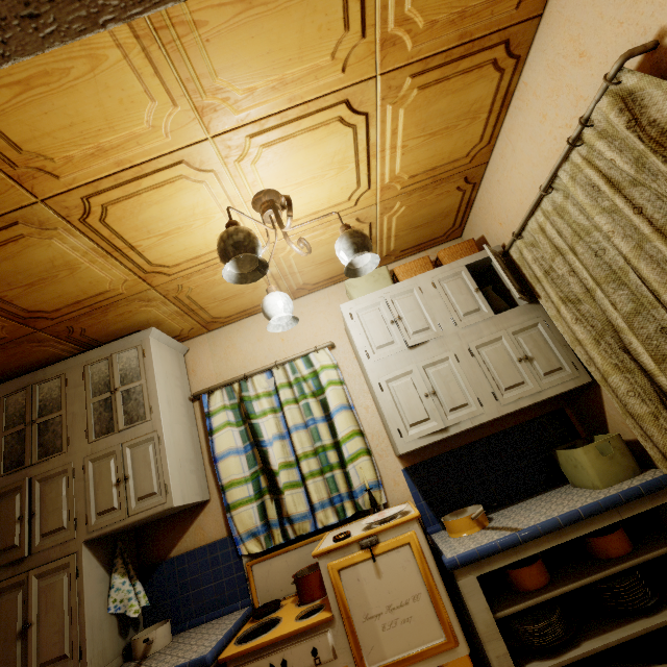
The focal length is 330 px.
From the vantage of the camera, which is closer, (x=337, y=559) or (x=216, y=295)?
(x=337, y=559)

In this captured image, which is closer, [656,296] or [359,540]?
[656,296]

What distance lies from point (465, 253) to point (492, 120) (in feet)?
2.97

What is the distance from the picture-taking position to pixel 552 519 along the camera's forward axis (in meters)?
1.70

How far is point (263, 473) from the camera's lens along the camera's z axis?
2555mm

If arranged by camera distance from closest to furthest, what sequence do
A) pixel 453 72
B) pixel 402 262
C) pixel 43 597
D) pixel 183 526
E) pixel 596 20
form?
pixel 596 20, pixel 453 72, pixel 43 597, pixel 183 526, pixel 402 262

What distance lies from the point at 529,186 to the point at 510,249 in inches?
15.9

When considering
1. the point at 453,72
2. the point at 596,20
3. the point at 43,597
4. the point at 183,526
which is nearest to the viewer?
the point at 596,20

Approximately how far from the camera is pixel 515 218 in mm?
2291

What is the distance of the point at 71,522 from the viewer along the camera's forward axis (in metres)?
2.14

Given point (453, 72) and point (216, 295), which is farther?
point (216, 295)

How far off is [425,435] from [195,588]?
194 centimetres

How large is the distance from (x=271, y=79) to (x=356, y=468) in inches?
91.5

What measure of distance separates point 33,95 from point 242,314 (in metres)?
1.95

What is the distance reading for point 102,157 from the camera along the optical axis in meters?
1.47

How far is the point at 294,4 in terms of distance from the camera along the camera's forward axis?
1.23 meters

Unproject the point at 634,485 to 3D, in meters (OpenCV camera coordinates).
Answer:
(1.57, 0.79, 1.74)

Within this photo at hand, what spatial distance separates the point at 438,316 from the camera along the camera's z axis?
2.36 meters

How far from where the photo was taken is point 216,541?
2.43m

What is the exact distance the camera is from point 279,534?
2373 millimetres

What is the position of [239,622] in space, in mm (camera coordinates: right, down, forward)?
(-569, 1746, 2014)

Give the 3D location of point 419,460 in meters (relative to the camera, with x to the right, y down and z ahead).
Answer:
(0.64, 0.94, 2.48)

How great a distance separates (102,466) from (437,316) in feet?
8.21
